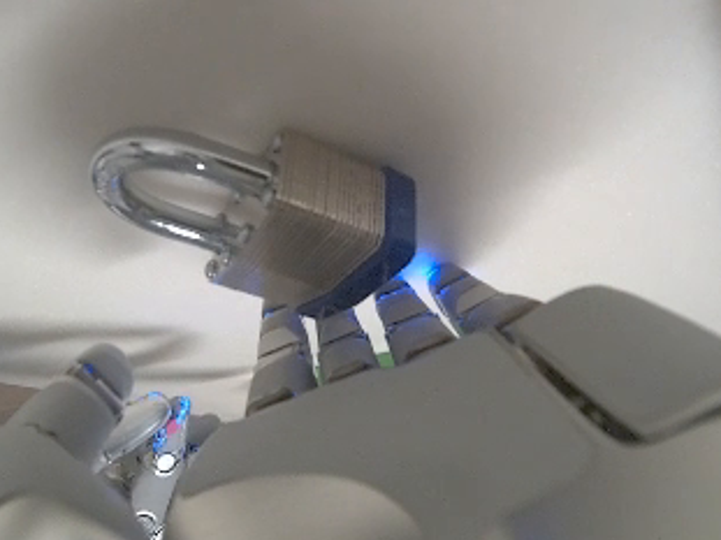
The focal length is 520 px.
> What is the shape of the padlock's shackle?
The shackle is shaped like a U.
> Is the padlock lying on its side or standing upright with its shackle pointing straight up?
Lying on its side
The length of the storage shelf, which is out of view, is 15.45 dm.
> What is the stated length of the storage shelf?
The stated length of the storage shelf is 15.45 dm.
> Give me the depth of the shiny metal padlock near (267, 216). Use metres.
0.109 meters
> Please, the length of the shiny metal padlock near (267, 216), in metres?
0.070 meters
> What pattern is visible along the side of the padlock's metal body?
Thin parallel lines
